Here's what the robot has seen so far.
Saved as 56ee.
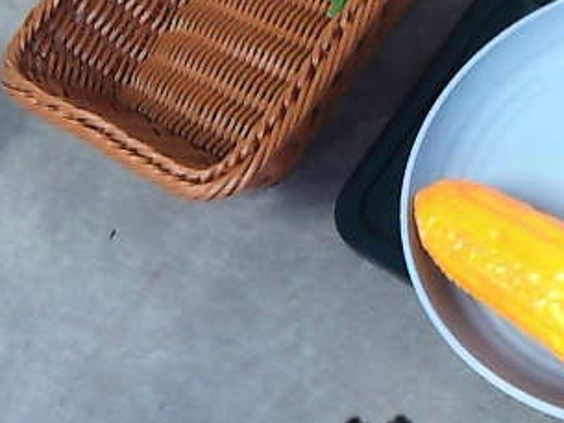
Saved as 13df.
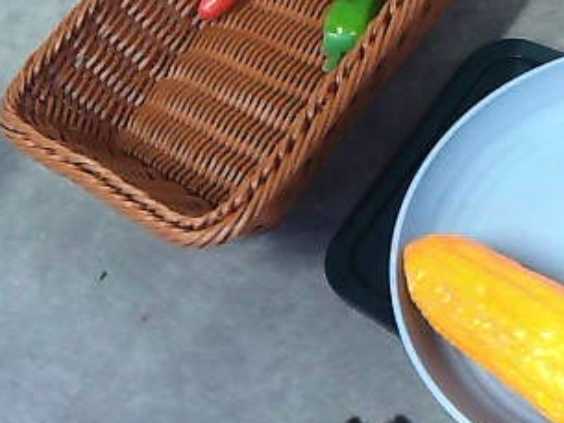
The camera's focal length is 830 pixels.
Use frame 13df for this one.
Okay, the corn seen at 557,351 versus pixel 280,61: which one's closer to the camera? corn seen at 557,351
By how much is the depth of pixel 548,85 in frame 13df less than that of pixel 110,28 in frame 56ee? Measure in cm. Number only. 12.1
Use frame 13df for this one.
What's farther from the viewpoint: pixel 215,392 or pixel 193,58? pixel 193,58
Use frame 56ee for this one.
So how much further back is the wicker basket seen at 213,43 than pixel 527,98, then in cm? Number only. 10.7
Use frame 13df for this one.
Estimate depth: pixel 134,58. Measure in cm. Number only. 50.9
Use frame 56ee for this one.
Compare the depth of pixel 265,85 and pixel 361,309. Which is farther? pixel 265,85
